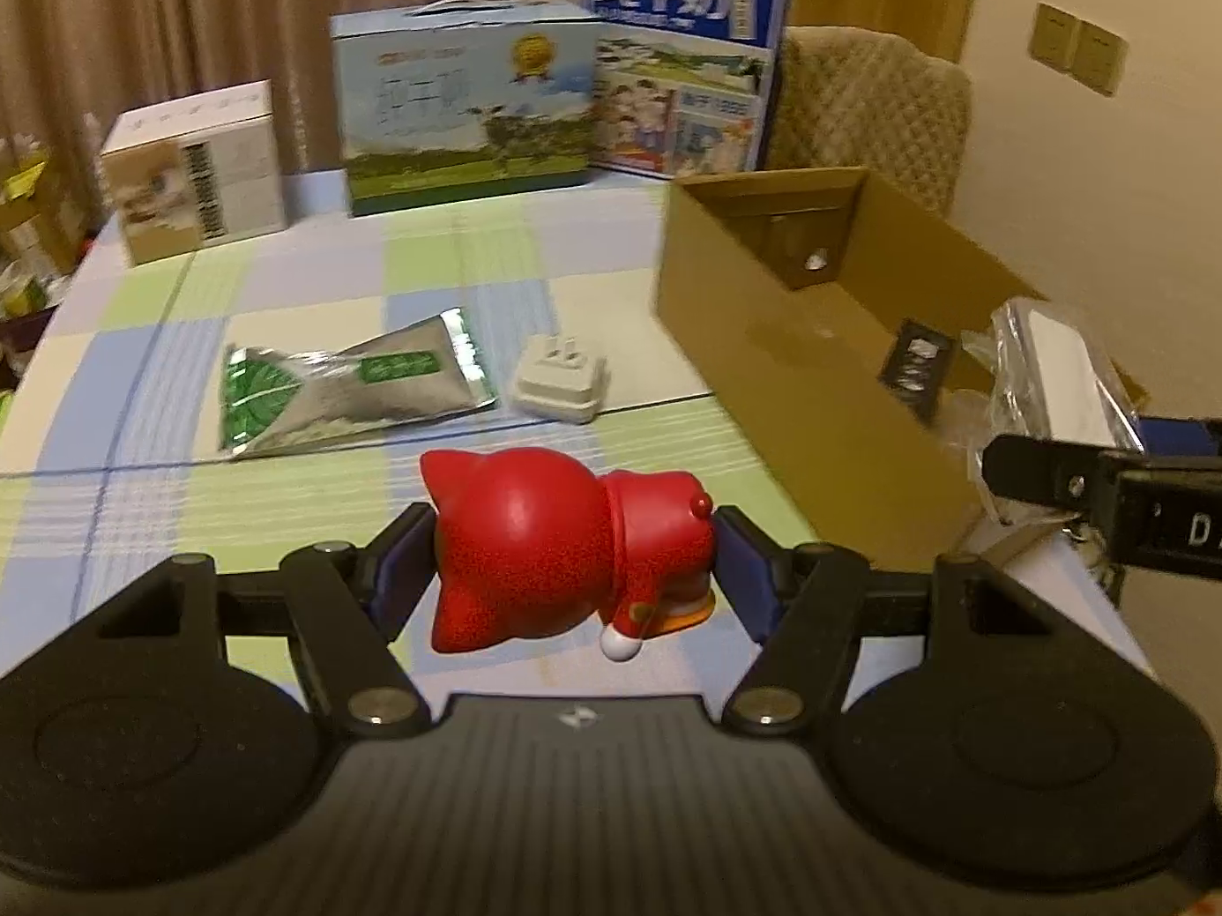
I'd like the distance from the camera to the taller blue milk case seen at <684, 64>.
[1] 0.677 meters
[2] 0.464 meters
[1] 0.677 meters

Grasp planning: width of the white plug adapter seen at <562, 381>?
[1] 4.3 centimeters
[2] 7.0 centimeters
[2] 7.0 centimeters

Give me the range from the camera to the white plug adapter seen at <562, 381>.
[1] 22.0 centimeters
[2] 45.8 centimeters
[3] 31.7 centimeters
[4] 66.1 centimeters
[2] 45.8 centimeters

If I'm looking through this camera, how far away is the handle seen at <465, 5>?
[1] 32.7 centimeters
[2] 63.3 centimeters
[2] 63.3 centimeters

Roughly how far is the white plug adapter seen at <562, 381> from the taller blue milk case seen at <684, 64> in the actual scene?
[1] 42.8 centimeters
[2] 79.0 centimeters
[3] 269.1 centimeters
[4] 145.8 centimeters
[1] 42.8 centimeters

